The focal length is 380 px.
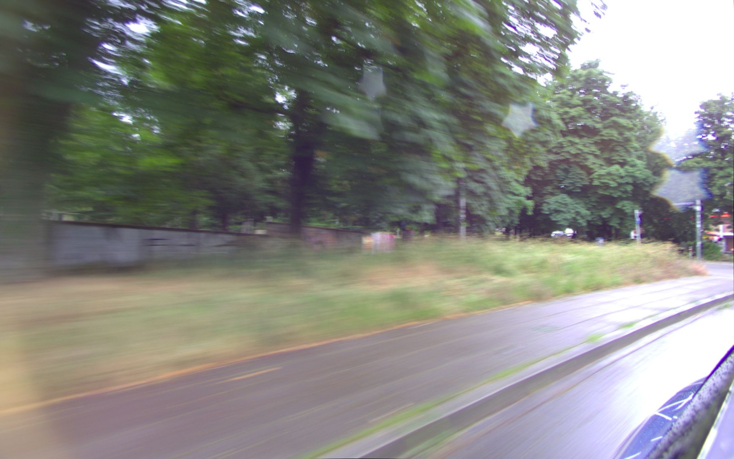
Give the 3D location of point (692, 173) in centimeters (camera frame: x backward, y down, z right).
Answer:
(-3117, -412, 2712)

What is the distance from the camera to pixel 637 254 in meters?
13.0

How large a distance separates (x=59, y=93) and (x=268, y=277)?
387 cm

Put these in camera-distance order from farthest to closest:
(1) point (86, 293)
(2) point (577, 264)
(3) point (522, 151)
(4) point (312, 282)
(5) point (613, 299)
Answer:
(3) point (522, 151) → (2) point (577, 264) → (5) point (613, 299) → (4) point (312, 282) → (1) point (86, 293)

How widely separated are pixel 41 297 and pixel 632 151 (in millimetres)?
41449

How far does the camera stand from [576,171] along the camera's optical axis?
108 feet

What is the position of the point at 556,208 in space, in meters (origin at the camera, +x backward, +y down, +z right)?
(-32.38, -1.39, 16.56)

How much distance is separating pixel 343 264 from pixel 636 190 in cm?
3728

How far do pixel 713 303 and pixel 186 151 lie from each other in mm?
19854

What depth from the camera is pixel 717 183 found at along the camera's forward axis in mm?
30753

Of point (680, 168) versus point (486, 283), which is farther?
point (680, 168)

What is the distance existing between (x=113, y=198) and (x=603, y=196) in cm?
3887

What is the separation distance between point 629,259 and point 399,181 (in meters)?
9.23

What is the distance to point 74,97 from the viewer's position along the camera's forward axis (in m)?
4.07

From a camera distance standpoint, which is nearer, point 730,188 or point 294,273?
point 294,273

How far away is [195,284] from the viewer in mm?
5708

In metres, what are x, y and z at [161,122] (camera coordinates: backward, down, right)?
(-5.11, -1.32, -2.70)

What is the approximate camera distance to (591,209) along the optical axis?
3173cm

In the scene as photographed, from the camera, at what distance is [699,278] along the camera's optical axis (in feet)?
39.4

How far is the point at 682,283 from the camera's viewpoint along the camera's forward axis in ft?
35.4

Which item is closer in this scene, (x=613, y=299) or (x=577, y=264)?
(x=613, y=299)

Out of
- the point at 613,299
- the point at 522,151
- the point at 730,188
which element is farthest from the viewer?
the point at 730,188

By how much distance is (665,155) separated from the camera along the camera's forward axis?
115 feet
